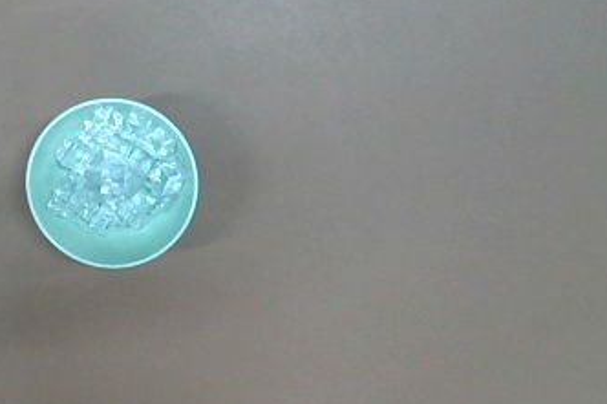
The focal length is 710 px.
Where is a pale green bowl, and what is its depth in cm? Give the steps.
Pixel: (125, 247)
Opposite edges: (26, 183), (198, 183)
Size in pixels = 198 − 26 = 172 px
Real size ≈ 13.9 cm
Depth = focal length × real size ÷ size in pixels = 710 × 13.9 ÷ 172 = 57.4 cm
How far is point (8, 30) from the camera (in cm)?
58.6
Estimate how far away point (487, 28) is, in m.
0.591
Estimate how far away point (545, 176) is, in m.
0.614
